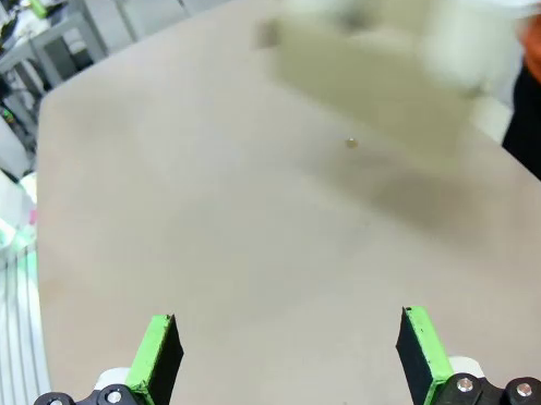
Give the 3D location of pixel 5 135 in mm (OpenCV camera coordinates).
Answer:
(-1596, -424, 2011)

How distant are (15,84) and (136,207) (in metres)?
1.983

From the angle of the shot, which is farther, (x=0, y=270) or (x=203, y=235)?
(x=0, y=270)

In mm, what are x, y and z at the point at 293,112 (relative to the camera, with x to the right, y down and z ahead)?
(33, -127, 551)

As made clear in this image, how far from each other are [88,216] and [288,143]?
0.293 m

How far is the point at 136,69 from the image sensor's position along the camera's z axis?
766 millimetres

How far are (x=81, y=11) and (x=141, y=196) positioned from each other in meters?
1.901

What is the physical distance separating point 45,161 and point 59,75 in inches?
69.64

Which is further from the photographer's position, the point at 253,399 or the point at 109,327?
the point at 109,327

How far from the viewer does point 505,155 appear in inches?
16.69

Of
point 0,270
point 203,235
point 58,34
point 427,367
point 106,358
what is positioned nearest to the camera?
point 427,367

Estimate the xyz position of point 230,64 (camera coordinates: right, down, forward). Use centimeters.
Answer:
(-7.0, -24.6, 67.8)

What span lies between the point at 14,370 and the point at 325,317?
0.556 m

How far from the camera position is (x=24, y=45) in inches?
66.88

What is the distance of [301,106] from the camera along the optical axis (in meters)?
0.556

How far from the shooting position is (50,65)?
194.2 cm

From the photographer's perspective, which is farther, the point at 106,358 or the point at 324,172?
the point at 324,172

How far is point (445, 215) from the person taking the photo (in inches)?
15.53

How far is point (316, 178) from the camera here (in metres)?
0.466

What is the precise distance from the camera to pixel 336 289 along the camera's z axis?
14.65 inches

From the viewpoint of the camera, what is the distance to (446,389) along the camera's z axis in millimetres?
83

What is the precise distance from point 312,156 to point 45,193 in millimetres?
431

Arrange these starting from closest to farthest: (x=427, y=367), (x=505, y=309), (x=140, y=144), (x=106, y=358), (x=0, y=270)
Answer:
(x=427, y=367)
(x=505, y=309)
(x=106, y=358)
(x=140, y=144)
(x=0, y=270)
